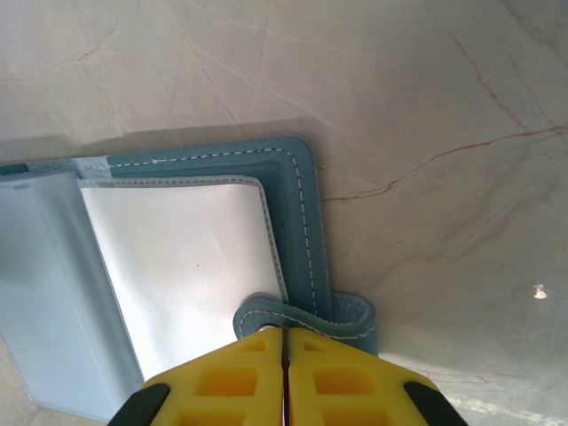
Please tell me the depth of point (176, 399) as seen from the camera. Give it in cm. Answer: around 5.8 cm
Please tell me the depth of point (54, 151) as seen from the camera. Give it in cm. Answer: around 11.3 cm
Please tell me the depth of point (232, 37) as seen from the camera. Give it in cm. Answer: around 7.8 cm
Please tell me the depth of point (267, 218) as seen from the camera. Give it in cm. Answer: around 8.6 cm
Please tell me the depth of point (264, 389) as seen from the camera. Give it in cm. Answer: around 6.1 cm
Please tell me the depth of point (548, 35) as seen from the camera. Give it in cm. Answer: around 5.8 cm
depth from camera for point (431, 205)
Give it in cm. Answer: around 7.5 cm
